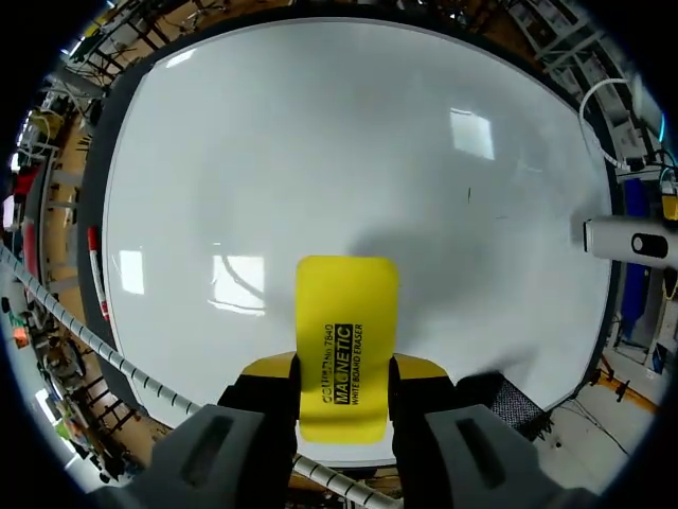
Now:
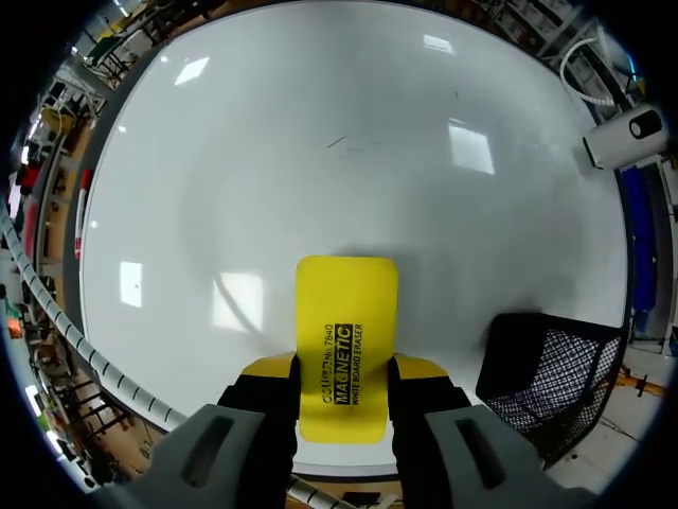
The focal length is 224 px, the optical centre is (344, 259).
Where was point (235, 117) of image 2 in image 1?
[251, 225]
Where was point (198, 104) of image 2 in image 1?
[204, 193]
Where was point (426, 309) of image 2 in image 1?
hidden
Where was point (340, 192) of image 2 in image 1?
hidden
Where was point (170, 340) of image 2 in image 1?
hidden
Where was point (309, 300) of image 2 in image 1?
moved
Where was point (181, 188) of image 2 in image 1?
[215, 294]
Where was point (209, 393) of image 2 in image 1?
hidden
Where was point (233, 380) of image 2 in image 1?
hidden
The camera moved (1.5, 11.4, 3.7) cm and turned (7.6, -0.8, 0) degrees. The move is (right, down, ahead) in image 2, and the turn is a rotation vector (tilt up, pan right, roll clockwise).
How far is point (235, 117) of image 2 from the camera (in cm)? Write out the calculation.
In image 1: (251, 225)
Lens distortion: too large to triangulate
Depth ≈ 14.3 cm
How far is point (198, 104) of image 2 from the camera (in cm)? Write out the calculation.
In image 1: (204, 193)
Lens distortion: too large to triangulate
Depth ≈ 14.4 cm
